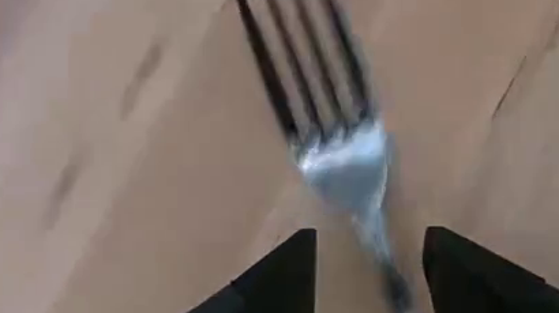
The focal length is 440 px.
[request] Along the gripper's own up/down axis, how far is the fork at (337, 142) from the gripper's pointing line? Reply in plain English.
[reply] Go 0.9 inches up.
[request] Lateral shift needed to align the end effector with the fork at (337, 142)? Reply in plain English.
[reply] It's 0.4 inches left.
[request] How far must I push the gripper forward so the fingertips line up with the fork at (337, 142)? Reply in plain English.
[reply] 0.9 inches ahead.
